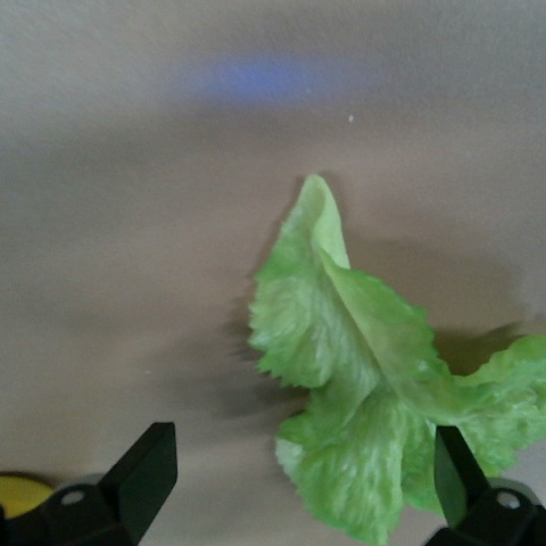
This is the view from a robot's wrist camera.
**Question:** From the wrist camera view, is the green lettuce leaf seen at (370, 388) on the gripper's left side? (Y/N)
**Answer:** N

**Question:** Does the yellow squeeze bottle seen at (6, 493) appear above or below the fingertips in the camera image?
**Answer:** below

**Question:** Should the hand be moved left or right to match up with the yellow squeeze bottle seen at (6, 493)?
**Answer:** left

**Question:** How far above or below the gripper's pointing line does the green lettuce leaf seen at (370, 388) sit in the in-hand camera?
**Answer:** up: 0.019 m

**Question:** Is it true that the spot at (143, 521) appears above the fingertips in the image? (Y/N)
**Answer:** N

